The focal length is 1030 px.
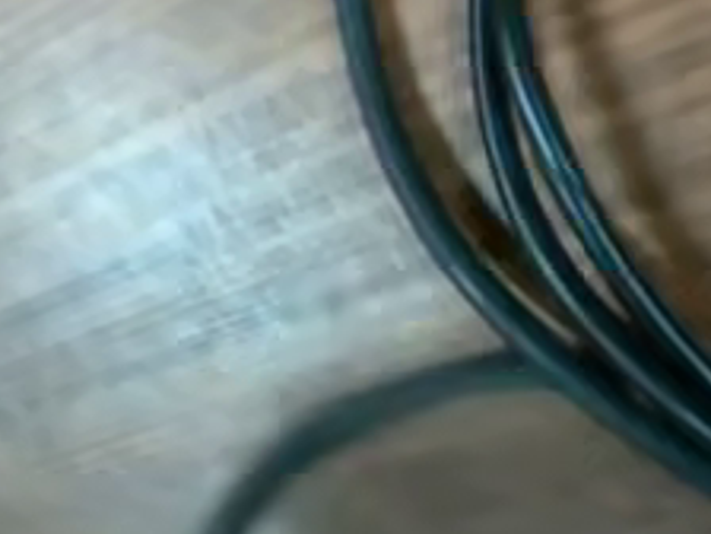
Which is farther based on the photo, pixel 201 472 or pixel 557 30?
pixel 201 472

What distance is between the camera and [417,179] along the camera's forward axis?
11.1cm

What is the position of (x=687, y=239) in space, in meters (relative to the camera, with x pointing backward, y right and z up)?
(-0.102, 0.033, 0.003)

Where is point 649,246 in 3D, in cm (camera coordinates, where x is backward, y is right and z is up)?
(-10.4, 3.0, 0.2)

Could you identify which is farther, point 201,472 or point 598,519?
point 201,472

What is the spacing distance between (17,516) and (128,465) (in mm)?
22

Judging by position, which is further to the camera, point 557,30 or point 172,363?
point 172,363

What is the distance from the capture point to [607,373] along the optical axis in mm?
104

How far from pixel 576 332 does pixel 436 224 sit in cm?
1.8

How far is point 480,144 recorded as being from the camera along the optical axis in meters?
0.11

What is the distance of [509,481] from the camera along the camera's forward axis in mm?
113

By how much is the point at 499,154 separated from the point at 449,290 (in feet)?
0.06

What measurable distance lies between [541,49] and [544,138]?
1.0 centimetres

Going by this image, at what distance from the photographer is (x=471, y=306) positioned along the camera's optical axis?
0.369 feet

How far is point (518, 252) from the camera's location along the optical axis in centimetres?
10.9

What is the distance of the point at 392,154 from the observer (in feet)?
0.37

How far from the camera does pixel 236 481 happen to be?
0.13 m

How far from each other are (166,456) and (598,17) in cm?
7.5

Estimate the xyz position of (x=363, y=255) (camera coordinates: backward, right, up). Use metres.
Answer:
(-0.117, 0.001, 0.001)

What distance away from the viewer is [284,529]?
0.13 m
